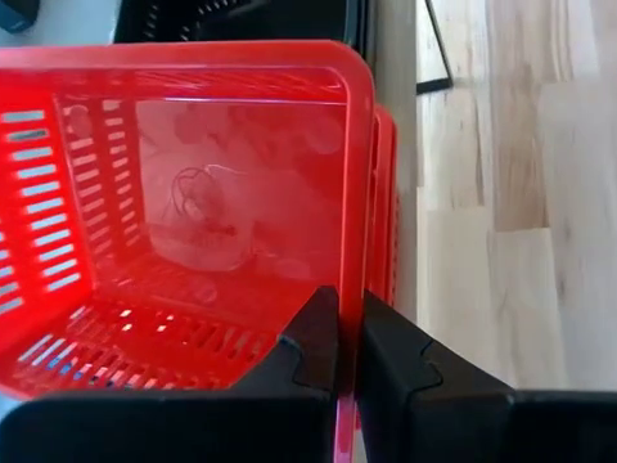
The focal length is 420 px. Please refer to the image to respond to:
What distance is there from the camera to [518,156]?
329 mm

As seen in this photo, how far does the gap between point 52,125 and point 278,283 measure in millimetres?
124

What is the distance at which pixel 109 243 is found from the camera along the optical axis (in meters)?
0.203

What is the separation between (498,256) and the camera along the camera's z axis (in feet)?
1.045

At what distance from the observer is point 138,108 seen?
0.601ft

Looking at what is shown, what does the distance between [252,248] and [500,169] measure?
0.788 ft

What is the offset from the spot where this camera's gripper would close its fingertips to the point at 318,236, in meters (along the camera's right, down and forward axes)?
(-0.007, -0.018, 0.061)

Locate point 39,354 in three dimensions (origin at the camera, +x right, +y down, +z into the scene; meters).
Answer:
(-0.110, 0.050, 0.169)

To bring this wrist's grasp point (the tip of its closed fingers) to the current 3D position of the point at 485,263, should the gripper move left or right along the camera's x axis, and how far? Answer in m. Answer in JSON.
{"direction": "right", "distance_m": 0.127}

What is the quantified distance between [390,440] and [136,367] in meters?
0.127

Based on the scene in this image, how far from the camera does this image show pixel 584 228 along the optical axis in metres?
0.296

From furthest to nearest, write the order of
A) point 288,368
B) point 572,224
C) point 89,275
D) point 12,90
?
point 572,224 > point 89,275 > point 12,90 > point 288,368

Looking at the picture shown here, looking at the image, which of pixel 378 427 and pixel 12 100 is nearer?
pixel 378 427

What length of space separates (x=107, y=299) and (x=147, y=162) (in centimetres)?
7.1

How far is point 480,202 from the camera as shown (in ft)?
1.095

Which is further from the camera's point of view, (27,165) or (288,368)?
(27,165)

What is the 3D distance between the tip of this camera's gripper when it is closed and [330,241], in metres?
0.061

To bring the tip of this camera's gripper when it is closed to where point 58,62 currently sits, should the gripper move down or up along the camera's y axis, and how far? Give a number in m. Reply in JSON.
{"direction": "up", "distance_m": 0.061}

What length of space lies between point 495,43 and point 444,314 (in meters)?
0.238

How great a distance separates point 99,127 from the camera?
18.8cm

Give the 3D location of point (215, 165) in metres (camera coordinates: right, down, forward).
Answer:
(-0.040, -0.028, 0.179)

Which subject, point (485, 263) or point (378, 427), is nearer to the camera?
point (378, 427)

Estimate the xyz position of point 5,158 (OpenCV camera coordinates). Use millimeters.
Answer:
(-126, -30, 173)

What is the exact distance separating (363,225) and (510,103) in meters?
0.317

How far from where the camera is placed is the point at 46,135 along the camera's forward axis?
186 millimetres

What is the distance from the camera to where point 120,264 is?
0.204 meters

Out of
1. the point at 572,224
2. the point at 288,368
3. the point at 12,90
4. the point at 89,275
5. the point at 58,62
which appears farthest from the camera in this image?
the point at 572,224
